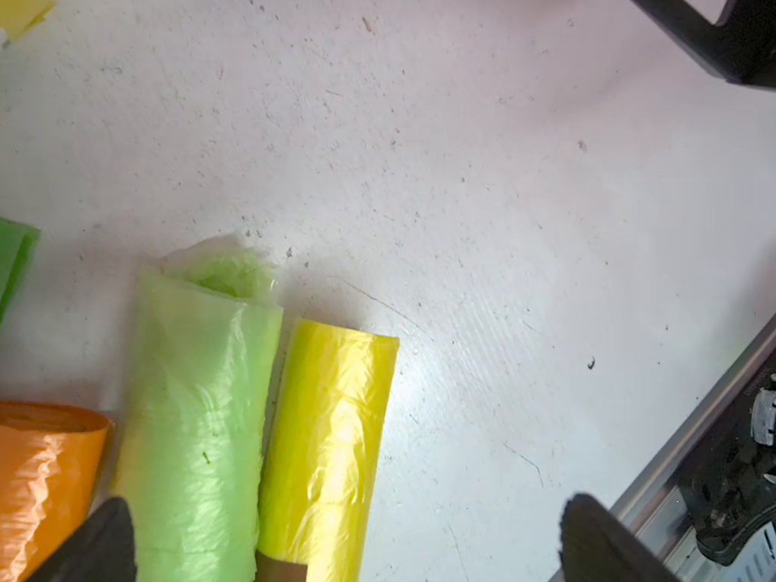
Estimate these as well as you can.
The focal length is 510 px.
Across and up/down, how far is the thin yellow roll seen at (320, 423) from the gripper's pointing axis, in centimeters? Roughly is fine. left by 1, down by 5
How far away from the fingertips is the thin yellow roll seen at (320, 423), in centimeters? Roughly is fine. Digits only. 10
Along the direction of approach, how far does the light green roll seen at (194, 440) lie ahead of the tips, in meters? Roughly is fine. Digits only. 0.05
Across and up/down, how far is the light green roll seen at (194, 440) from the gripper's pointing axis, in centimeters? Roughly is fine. left by 5, down by 4
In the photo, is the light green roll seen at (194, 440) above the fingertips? yes
